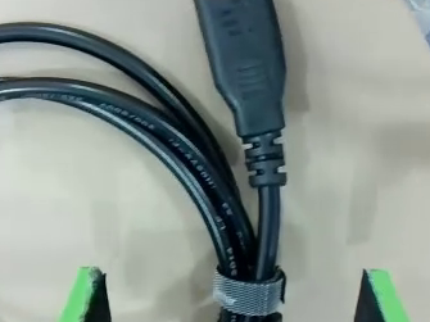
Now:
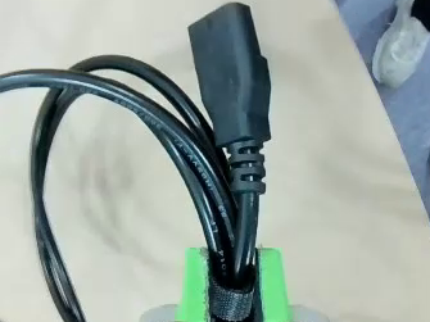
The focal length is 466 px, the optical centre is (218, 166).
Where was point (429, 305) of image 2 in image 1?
out of view
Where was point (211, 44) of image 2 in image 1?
moved
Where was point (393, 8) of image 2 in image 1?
out of view
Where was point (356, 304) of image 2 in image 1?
out of view
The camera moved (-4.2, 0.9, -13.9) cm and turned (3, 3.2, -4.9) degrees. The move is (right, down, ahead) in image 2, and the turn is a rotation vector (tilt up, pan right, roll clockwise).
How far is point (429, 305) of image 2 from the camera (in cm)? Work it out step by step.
Match in image 1: out of view, so can't triangulate
Depth by eye ≈ 32.6 cm
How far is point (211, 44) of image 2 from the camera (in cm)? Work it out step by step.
Match in image 1: it moved, so can't triangulate
Depth by eye ≈ 15.0 cm
